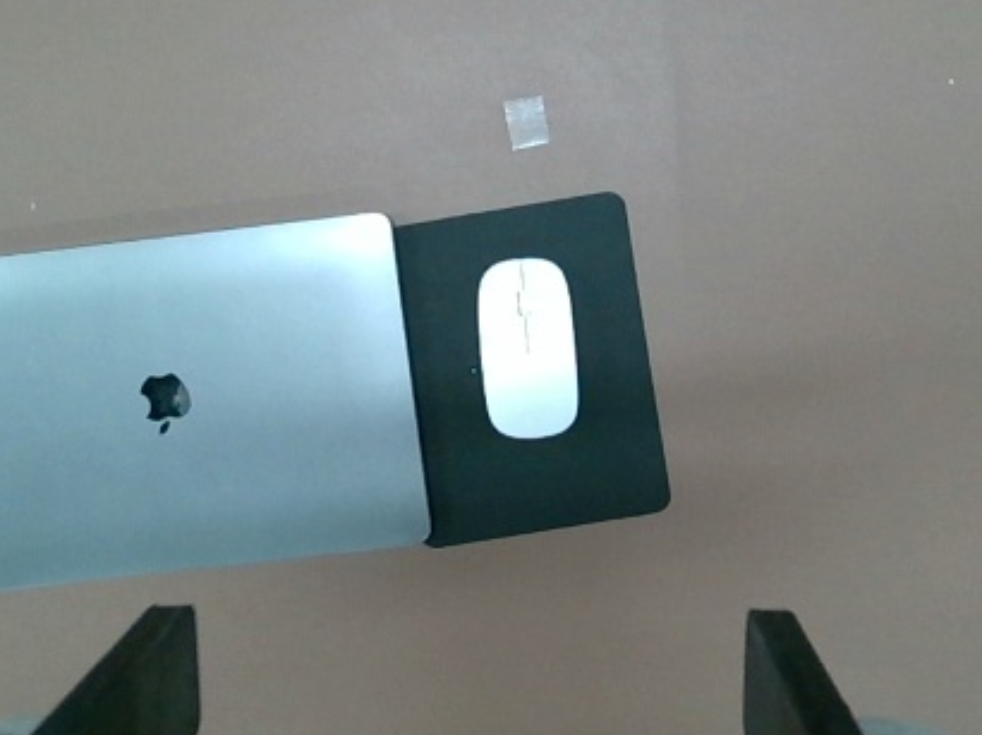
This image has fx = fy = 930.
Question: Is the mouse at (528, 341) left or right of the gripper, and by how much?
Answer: 0.7 cm to the right

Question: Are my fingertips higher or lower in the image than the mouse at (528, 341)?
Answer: lower

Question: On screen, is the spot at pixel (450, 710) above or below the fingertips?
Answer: below

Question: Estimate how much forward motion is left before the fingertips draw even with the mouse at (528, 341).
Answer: 42.0 cm

